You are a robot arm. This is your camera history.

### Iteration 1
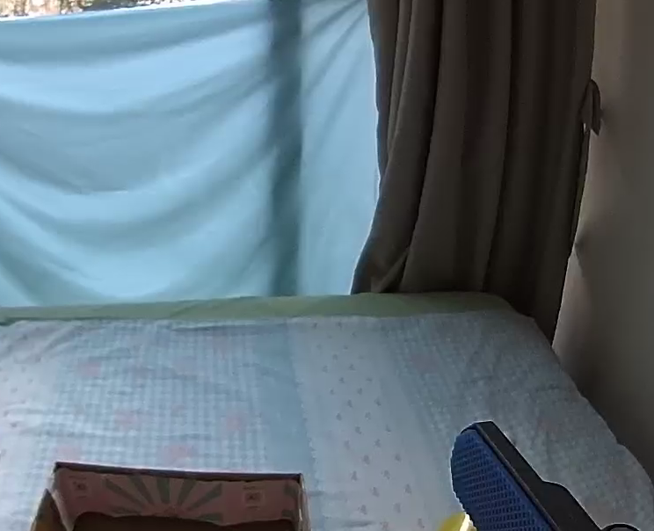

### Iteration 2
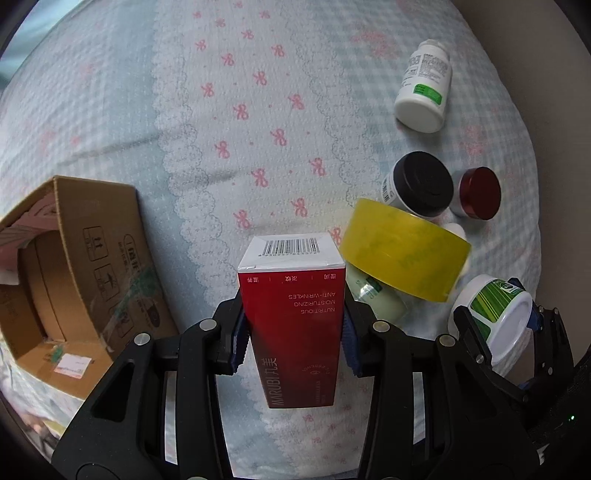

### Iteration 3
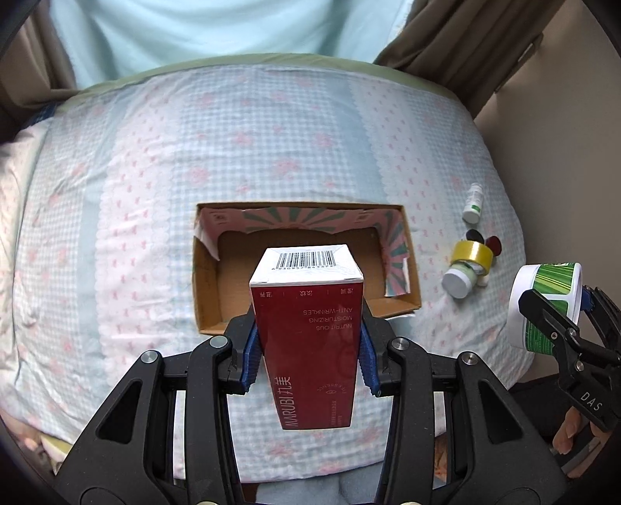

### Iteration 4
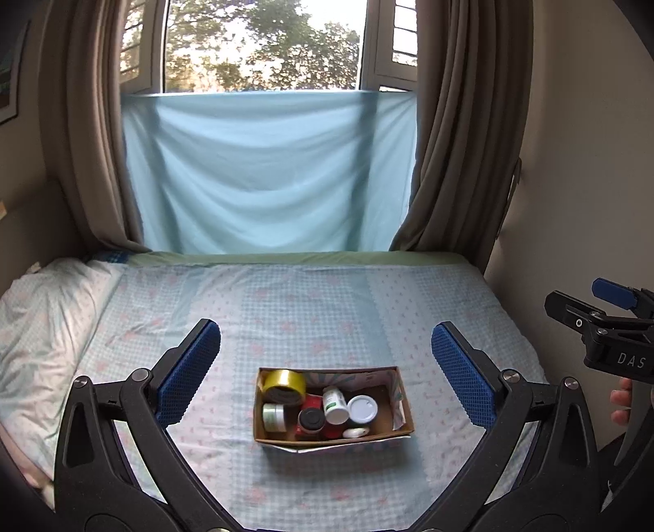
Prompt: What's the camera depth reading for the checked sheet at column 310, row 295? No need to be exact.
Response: 82 centimeters.

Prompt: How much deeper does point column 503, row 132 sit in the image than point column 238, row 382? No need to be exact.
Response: 21 centimeters.

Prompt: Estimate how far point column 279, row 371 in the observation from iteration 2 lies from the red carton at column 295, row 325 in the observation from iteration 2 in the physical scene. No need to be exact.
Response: 3 centimeters.

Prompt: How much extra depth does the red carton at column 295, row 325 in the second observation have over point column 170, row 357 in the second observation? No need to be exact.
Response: 2 centimeters.

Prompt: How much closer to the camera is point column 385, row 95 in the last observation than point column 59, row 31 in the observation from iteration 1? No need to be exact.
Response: 15 centimeters.

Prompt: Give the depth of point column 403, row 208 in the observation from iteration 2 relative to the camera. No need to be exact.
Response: 16 centimeters.

